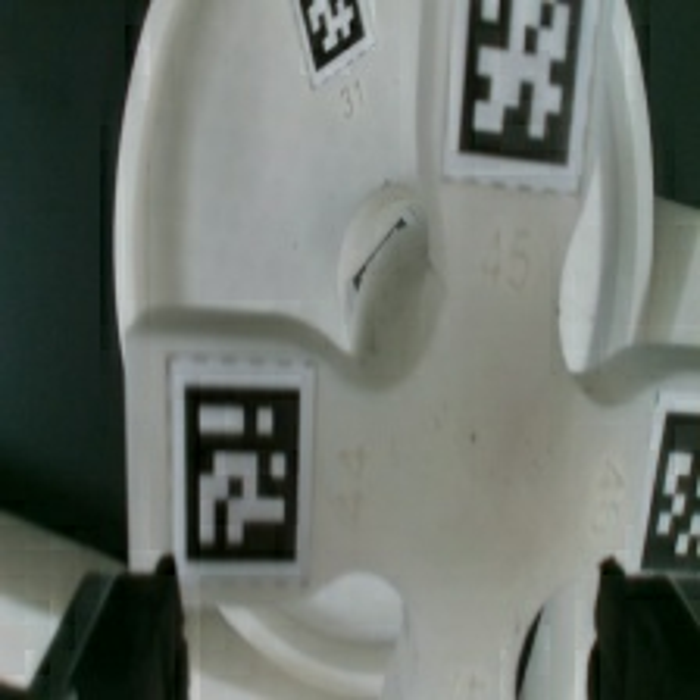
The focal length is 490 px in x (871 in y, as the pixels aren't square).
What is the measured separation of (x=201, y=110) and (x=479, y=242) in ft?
0.424

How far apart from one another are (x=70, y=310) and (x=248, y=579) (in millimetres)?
139

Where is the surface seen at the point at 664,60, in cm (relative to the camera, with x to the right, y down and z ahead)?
(12.4, -6.4, 19.8)

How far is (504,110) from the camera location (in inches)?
3.26

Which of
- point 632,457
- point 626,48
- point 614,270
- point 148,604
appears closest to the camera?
point 148,604

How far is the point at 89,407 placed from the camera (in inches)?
7.83

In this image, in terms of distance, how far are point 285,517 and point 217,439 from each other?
15 millimetres

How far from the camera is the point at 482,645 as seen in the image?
99mm

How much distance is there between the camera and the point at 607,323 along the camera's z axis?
8.07 inches

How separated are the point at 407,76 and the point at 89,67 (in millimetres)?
116

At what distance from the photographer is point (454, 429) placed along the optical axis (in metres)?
0.091

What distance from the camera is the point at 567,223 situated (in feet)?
0.286

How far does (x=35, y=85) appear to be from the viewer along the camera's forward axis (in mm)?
178

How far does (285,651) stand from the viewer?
0.674ft

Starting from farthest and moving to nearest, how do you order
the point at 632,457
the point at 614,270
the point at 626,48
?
the point at 614,270, the point at 626,48, the point at 632,457

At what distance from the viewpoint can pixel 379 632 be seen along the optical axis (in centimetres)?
22.1

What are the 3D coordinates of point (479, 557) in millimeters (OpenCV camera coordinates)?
(24, 23, 96)

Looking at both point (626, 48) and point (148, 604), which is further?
point (626, 48)

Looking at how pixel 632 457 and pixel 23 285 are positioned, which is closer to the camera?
pixel 632 457

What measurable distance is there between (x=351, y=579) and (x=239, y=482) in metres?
0.139

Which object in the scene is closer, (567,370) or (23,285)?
(567,370)

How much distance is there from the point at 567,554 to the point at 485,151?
0.048m

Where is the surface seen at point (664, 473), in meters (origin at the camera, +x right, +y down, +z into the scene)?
(0.061, 0.014, 0.098)
